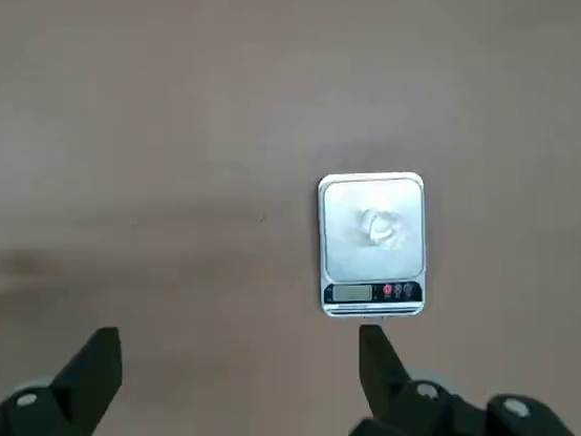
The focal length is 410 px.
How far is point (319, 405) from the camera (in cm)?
60.3
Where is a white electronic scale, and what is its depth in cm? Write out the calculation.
Pixel: (373, 266)
Edge pixels: (370, 174), (374, 317)
Apparent size = sqrt((374 - 370)^2 + (317 - 174)^2) = 143 px
Physical size ≈ 20.4 cm
Depth = focal length * physical size / apparent size = 410 * 20.4 / 143 = 58.5 cm
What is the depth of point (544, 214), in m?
0.582
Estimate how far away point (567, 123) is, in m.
0.577
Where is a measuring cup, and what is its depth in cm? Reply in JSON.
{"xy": [384, 228], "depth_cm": 55.5}
